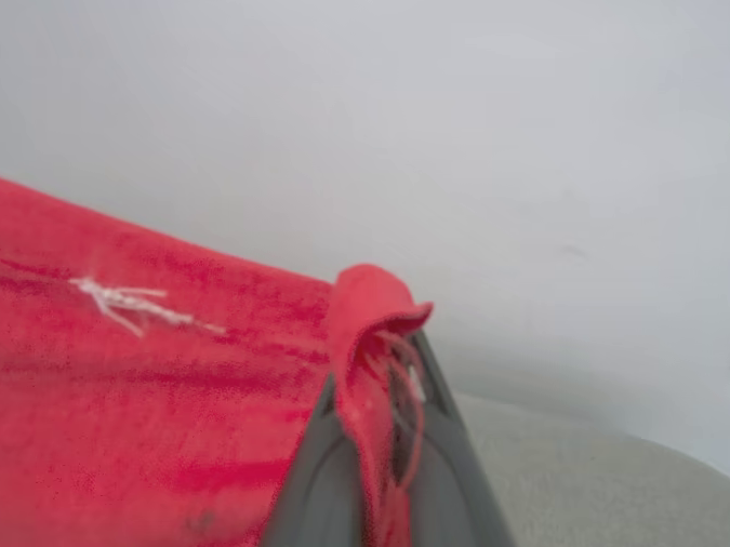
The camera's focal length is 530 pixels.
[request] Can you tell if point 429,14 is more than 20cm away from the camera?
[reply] Yes.
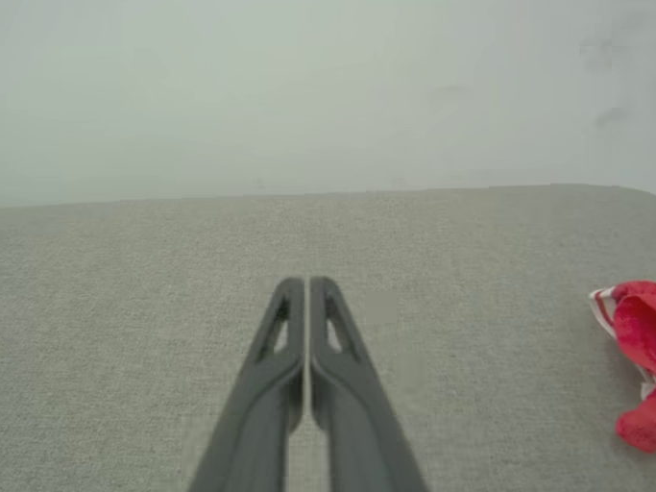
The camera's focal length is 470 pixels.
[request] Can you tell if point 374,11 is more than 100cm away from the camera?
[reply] No.
